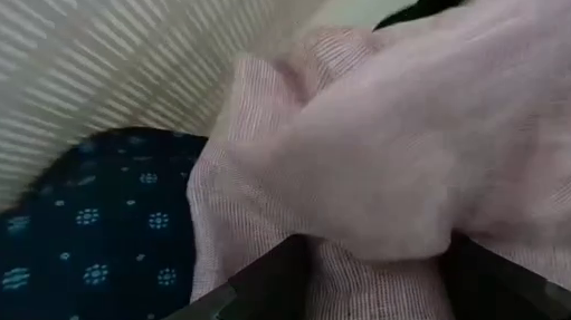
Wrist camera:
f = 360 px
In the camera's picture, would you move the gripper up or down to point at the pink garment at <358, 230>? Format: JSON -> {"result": "up"}
